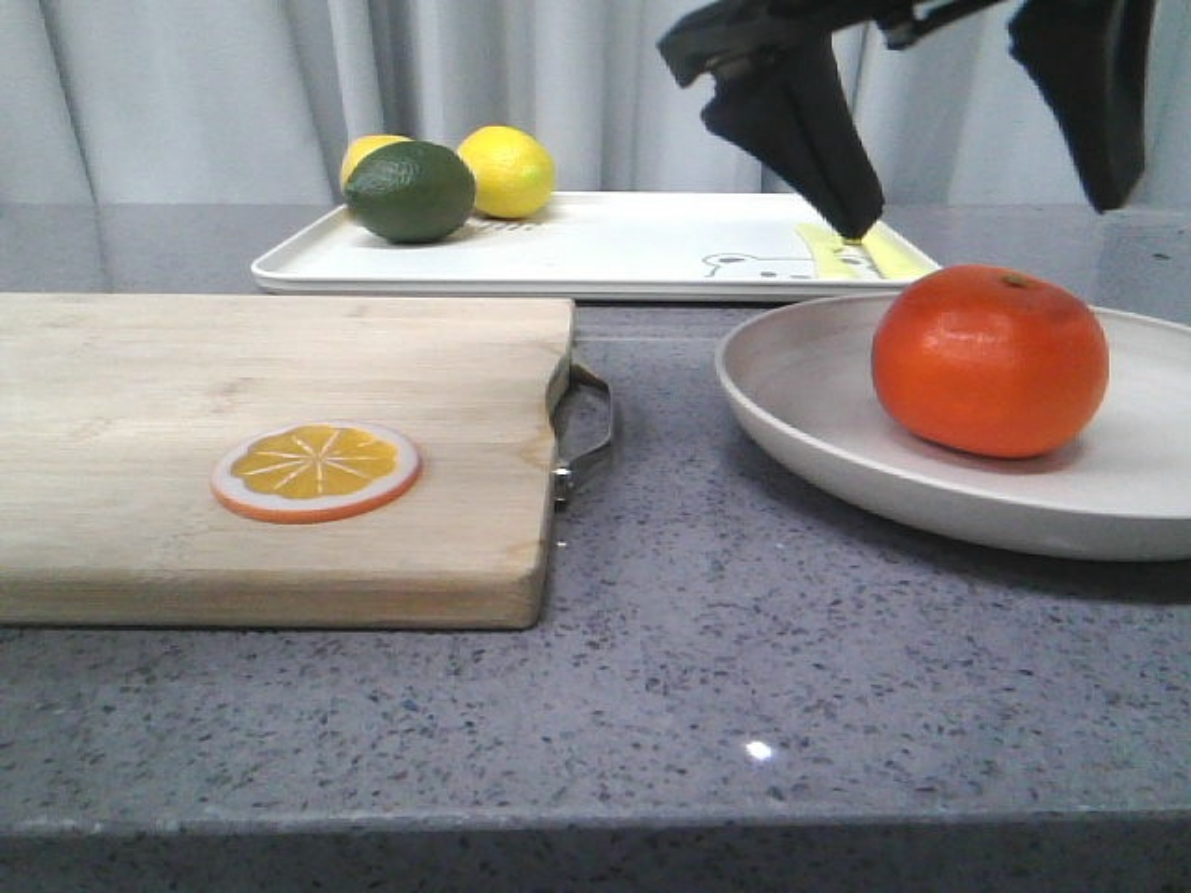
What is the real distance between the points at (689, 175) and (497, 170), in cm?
18.8
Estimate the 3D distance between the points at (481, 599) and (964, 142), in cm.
74.5
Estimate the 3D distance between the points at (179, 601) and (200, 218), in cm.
63.3
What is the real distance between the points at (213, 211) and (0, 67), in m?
0.178
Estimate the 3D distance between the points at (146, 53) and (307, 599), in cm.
68.7
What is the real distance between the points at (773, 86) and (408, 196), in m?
0.319
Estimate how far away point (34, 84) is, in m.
0.707
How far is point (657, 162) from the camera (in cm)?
77.3
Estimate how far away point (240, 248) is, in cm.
76.7
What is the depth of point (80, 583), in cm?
22.0
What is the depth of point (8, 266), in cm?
76.0
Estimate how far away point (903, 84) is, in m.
0.735
